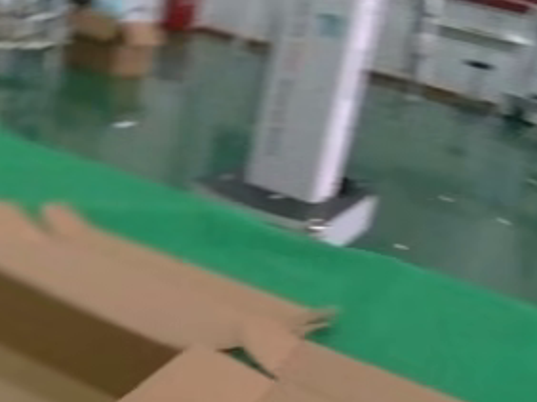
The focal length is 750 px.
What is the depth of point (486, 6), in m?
5.98
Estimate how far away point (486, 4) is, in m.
5.98
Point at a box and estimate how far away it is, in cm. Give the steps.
Location: (107, 46)
Opposite edges: (73, 38), (156, 54)
Apparent size = √((156 − 73)² + (54 − 38)²) = 85 px
Physical size ≈ 59.3 cm
Depth = focal length × physical size ÷ apparent size = 750 × 59.3 ÷ 85 = 523.2 cm
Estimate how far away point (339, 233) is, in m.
2.62
